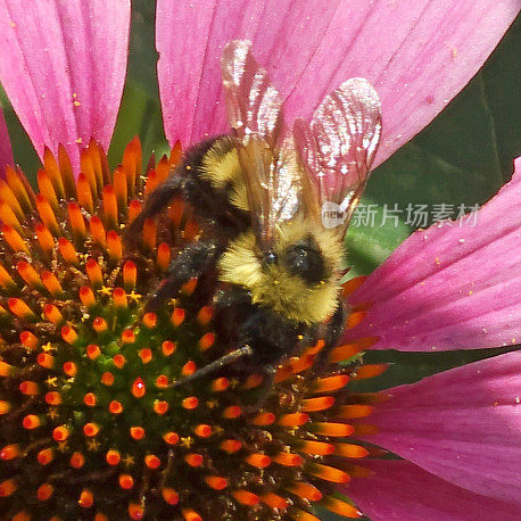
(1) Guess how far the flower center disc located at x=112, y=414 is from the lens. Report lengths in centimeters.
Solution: It's 10.4 centimeters away.
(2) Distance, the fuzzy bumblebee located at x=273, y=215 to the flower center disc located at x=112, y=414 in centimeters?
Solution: Around 1.6 centimeters.
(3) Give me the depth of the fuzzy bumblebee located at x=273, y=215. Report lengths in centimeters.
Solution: That's 10.4 centimeters.
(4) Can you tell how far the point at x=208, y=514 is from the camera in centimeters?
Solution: Roughly 10.6 centimeters from the viewpoint.
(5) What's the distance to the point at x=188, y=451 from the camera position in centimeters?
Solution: Roughly 10.4 centimeters from the viewpoint.
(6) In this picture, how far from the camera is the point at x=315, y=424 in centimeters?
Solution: That's 11.1 centimeters.
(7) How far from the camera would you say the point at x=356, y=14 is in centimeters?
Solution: Roughly 11.7 centimeters from the viewpoint.
